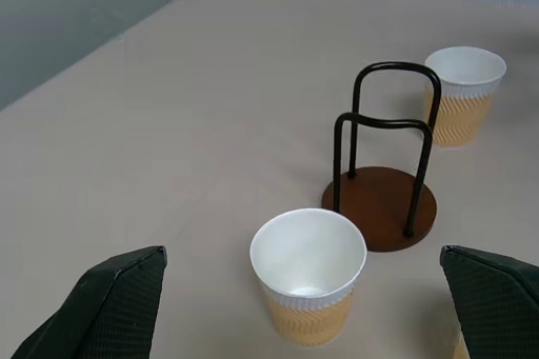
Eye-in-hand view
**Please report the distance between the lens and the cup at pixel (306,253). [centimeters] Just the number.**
29.7

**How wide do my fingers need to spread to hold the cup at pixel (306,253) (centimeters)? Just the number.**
6.6

